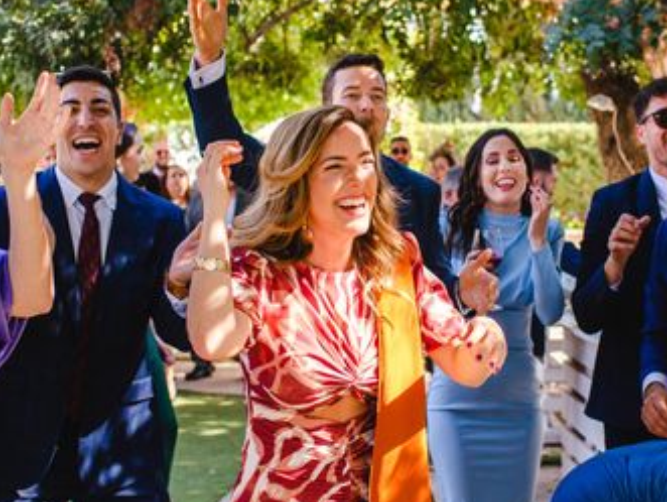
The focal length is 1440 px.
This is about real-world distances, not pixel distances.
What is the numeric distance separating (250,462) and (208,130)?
167 centimetres

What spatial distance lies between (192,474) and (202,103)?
4.79 metres

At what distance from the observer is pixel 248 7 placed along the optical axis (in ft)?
46.2

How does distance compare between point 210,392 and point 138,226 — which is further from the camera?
point 210,392

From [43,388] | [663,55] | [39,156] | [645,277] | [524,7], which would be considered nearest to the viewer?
[39,156]

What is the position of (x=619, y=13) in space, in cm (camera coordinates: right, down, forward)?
(212, -177, 1071)

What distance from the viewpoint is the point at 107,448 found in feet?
15.0

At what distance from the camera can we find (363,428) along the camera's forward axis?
379 cm

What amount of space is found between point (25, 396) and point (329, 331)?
1.12m

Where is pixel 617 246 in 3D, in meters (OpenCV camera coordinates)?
(1.01, -0.01, 5.13)

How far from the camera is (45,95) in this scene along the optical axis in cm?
324

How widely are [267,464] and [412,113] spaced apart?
29252mm

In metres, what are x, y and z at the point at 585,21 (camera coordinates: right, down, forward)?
(1.87, -1.71, 10.74)

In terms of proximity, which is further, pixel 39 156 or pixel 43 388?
pixel 43 388

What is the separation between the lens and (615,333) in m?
5.36

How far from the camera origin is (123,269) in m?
4.62

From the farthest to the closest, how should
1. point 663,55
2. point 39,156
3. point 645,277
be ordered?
point 663,55
point 645,277
point 39,156

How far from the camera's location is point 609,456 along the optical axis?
4.01 m

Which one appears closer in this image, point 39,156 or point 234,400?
point 39,156

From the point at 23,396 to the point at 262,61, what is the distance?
12.3 m

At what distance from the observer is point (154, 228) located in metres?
4.72

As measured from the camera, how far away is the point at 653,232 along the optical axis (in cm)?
535

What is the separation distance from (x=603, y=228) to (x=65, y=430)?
7.23 ft
